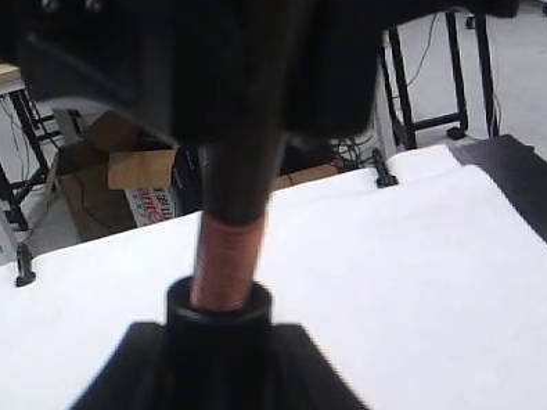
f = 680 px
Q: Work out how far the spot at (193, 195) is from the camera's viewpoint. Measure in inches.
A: 84.5 inches
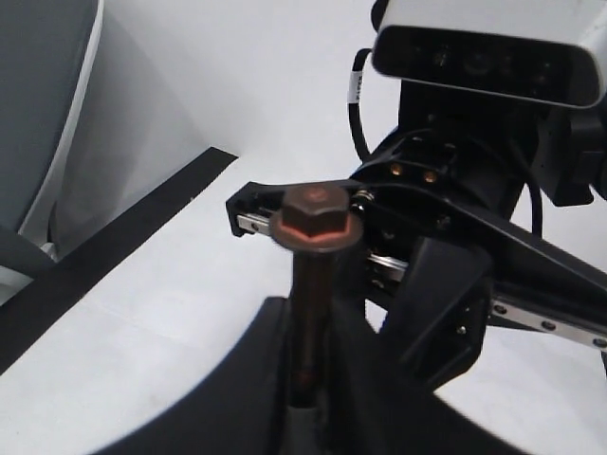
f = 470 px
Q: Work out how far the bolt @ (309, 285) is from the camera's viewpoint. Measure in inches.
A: 3.6 inches
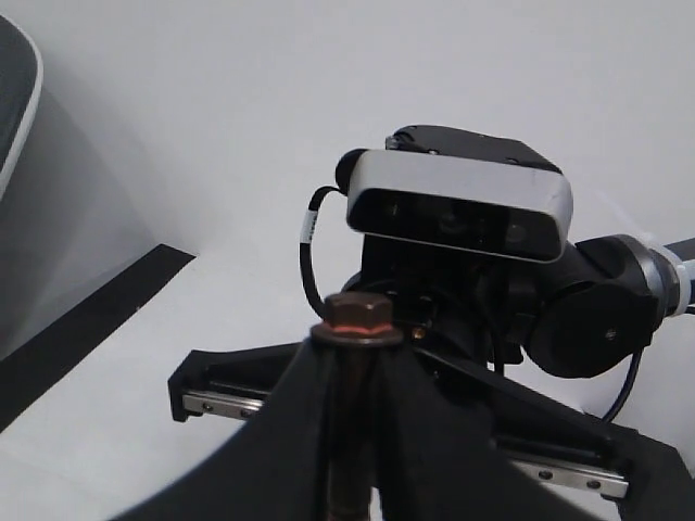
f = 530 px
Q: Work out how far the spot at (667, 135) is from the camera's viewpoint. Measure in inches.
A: 22.2 inches
